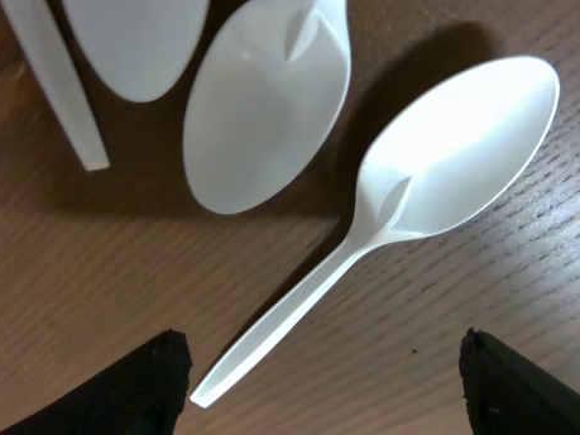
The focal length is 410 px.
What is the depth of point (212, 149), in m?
0.116
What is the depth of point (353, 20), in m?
0.110
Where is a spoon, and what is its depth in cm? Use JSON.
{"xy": [453, 149], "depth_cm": 11.2}
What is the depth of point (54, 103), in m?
0.121
